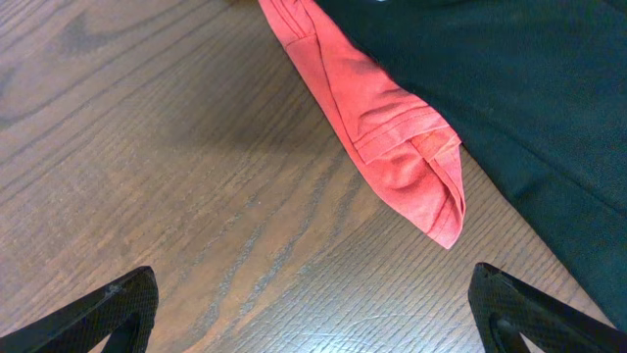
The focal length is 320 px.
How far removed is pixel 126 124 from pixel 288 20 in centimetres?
15.2

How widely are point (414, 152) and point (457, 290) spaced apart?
9.9 cm

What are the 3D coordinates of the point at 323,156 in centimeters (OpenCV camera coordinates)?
(1.0, -1.4, 23.7)

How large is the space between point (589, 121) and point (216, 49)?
0.281 meters

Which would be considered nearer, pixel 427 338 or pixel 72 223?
pixel 427 338

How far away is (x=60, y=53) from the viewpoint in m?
0.265

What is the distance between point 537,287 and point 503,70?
153mm

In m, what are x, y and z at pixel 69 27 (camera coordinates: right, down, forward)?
(-0.206, -0.125, 0.268)

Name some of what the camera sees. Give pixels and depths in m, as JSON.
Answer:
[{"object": "coral-red garment", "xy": [393, 127], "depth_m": 0.214}, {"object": "black garment", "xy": [509, 108], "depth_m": 0.222}]

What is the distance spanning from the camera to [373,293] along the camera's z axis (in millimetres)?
221

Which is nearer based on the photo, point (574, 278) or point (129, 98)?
point (574, 278)

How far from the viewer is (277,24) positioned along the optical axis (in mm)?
250

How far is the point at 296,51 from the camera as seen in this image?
9.56 inches

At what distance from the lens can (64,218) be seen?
0.245 metres

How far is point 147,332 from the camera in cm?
9.1

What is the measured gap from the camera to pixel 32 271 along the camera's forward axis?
9.50 inches

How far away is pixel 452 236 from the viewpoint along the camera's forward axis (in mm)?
216

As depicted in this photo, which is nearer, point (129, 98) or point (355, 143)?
point (355, 143)
